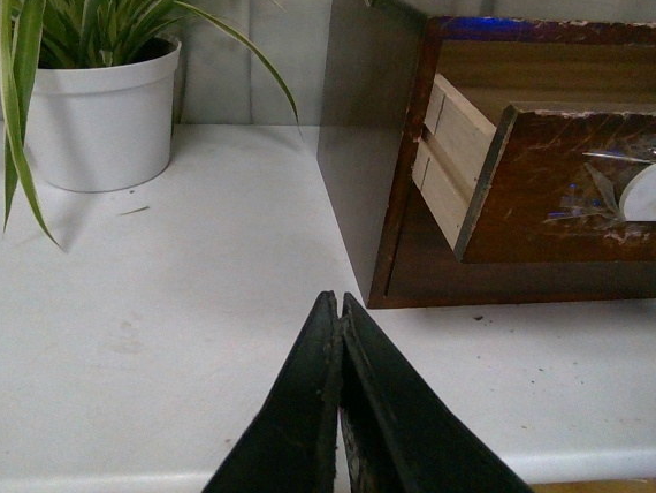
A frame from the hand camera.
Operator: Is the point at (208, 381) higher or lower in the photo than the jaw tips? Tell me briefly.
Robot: In the photo, the point at (208, 381) appears lower than the jaw tips.
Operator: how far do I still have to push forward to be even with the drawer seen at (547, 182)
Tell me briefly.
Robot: Still 0.094 metres.
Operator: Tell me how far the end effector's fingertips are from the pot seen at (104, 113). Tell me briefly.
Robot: 0.371 metres.
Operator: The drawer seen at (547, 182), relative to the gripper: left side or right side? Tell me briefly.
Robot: Right, I think.
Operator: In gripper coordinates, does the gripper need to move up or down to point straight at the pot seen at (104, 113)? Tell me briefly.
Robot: It's down in the gripper's frame.
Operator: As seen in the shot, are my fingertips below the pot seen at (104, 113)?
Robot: Yes.
